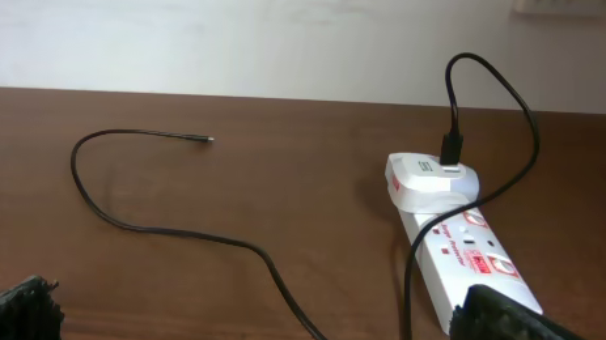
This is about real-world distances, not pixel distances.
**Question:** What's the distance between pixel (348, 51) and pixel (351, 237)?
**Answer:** 30.9cm

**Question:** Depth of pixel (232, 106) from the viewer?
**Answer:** 59.3cm

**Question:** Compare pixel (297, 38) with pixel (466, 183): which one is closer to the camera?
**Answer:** pixel (466, 183)

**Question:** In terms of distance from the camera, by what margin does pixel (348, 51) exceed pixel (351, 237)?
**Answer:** 21.1cm

